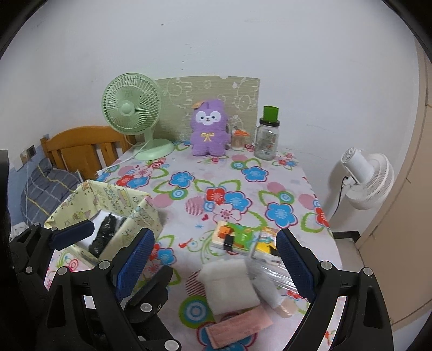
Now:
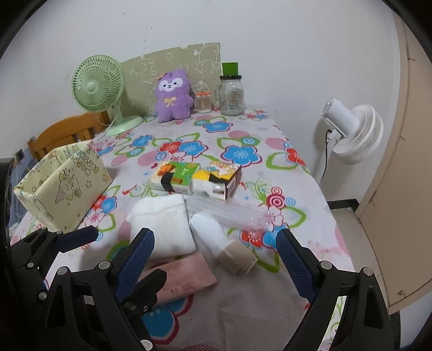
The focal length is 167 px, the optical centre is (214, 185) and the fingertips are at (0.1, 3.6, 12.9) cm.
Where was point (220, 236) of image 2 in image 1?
[277, 295]
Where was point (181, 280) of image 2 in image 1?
[250, 325]
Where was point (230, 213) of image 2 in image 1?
[281, 275]
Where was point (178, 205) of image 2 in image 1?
[243, 270]
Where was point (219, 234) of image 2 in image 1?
[276, 294]
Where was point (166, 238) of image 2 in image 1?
[237, 297]
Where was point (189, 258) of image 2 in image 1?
[254, 310]
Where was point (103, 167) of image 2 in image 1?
[156, 217]
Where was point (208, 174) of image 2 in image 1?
[268, 246]
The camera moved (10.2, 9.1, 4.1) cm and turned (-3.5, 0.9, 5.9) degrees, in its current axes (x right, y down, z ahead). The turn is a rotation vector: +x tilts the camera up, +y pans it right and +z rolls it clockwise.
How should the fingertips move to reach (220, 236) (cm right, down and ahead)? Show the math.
Match in image 1: (277, 295)
Lens distortion: too large to triangulate
Depth: about 17.2 cm
Right of the camera: about 0.7 cm
Down from the camera: about 5.5 cm
Offset = (right, down, depth) - fingertips = (0.7, 5.5, 17.2) - (0.1, 3.6, 12.9) = (0.6, 1.9, 4.3) cm
Would the fingertips close on that exact spot? no
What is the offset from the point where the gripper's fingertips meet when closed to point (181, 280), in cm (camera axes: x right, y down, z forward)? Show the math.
Match in image 1: (250, 325)
Lens distortion: too large to triangulate
Depth: about 14.2 cm
Right of the camera: about -3.3 cm
Down from the camera: about 9.4 cm
Offset = (right, down, depth) - fingertips = (-3.3, 9.4, 14.2) - (0.1, 3.6, 12.9) = (-3.4, 5.8, 1.3) cm
Would the fingertips close on that exact spot? no
